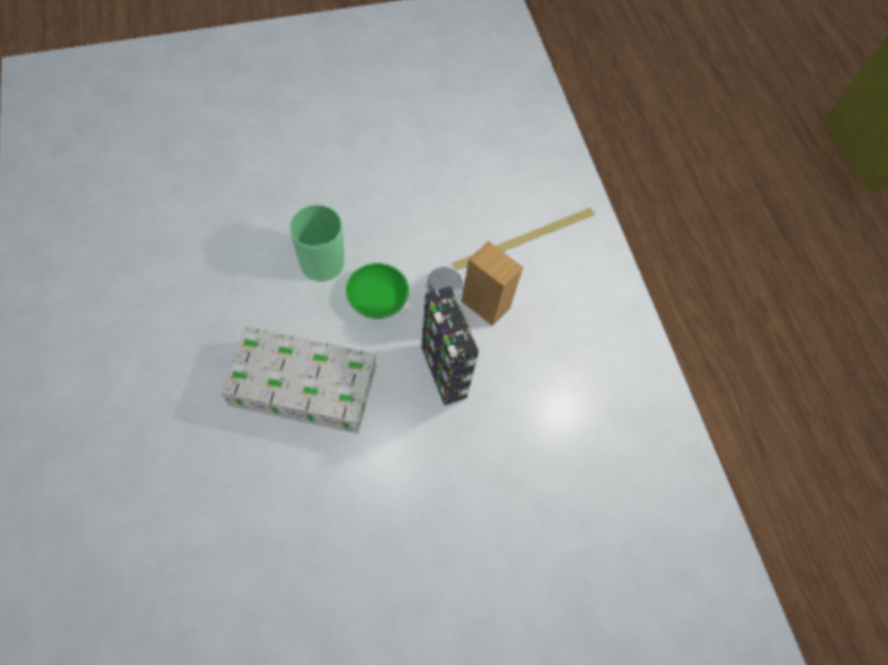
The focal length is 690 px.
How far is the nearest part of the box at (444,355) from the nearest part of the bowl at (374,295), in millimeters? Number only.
65
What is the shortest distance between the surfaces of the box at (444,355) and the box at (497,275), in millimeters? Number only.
76
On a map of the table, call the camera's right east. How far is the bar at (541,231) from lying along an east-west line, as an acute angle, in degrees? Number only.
27
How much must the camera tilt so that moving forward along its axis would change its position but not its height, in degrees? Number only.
62
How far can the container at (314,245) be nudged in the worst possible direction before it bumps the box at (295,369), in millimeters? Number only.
132
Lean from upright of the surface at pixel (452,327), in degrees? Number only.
89
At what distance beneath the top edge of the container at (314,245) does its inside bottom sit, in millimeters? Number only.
102
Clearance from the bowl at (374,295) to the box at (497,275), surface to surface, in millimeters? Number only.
87
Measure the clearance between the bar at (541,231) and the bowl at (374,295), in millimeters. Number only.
94
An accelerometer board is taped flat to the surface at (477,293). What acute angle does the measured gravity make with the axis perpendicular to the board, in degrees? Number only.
90
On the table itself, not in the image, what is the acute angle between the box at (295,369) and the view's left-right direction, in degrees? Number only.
11
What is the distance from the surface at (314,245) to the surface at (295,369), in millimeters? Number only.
266
